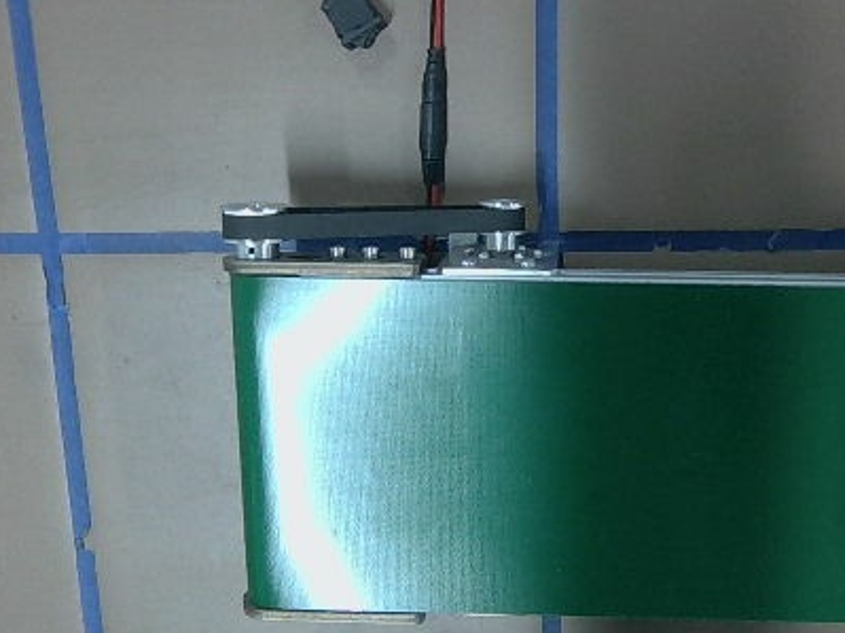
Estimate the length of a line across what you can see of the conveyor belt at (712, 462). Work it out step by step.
Physical size ≈ 14.5 cm
Edges: (709, 617), (716, 287)
Size in pixels = √((716 - 709)² + (617 - 287)²) = 330 px
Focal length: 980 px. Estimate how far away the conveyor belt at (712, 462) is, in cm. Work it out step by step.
Depth = focal length · physical size / size in pixels = 980 · 14.5 / 330 = 43.1 cm
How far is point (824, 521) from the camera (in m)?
0.414
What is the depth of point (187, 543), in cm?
50.6
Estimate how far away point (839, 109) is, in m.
0.448
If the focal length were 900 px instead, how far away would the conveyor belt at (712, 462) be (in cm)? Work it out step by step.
Depth = focal length · physical size / size in pixels = 900 · 14.5 / 330 = 39.5 cm
